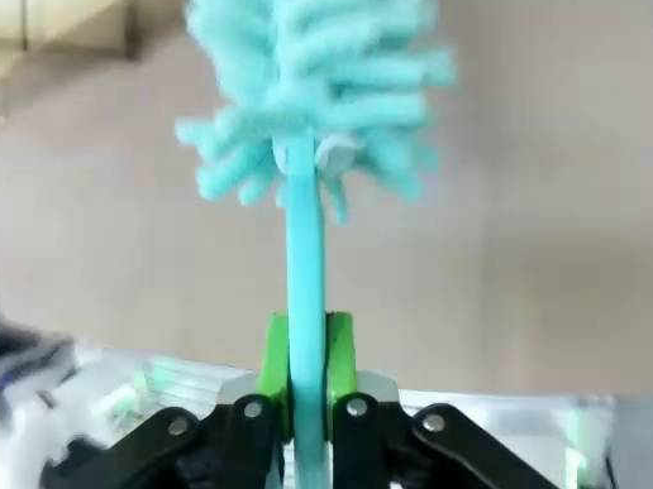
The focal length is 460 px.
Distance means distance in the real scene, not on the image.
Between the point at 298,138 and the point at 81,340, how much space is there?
733 millimetres

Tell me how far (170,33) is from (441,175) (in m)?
0.354

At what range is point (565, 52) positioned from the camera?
328 millimetres

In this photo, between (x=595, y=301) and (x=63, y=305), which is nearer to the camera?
(x=595, y=301)

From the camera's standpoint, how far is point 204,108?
0.485 meters

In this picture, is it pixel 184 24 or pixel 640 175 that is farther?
pixel 184 24

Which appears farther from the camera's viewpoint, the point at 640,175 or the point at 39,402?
the point at 39,402

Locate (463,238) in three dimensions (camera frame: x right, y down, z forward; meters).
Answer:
(0.125, -0.005, 0.402)

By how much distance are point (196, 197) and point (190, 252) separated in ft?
0.227

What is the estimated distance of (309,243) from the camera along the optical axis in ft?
0.385

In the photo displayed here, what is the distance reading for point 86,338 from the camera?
2.234ft

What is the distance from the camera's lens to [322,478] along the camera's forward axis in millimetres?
120

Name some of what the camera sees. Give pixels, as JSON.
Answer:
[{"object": "duster", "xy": [309, 51]}]

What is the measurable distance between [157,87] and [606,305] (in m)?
0.540

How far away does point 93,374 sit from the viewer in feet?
2.736

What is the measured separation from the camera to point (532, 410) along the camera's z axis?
537 mm

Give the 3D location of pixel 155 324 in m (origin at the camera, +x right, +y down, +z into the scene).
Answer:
(-0.236, 0.112, 0.597)

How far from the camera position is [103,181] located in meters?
0.582
